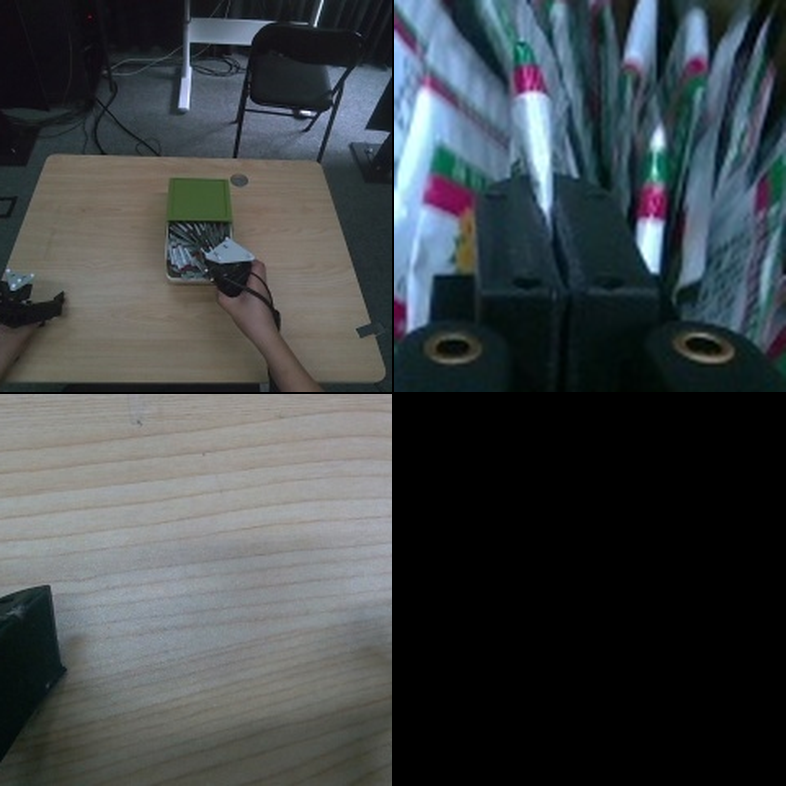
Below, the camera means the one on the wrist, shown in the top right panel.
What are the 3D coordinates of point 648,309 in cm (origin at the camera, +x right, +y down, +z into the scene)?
(0.6, 1.3, 8.2)

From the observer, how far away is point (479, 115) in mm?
160

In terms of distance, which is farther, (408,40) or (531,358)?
(408,40)

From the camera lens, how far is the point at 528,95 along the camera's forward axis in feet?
0.424

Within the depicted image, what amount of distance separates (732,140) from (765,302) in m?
0.034

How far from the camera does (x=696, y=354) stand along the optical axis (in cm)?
7.5

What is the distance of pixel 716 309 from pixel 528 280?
5.6 centimetres

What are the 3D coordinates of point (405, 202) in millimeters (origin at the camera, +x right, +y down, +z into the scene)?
(-36, 1, 135)

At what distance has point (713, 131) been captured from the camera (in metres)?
0.149

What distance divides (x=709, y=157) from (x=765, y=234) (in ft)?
0.060

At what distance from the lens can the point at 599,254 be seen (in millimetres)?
89

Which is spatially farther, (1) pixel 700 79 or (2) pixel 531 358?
(1) pixel 700 79

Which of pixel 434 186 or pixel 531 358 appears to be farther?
pixel 434 186

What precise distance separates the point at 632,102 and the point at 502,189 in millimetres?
38

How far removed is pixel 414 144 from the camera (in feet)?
0.458

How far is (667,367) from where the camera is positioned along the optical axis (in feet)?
0.237

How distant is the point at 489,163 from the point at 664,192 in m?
0.043

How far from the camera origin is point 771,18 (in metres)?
0.161

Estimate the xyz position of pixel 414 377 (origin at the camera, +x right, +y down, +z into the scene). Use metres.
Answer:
(-0.017, 0.018, 0.066)

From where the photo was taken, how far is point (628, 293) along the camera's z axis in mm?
81
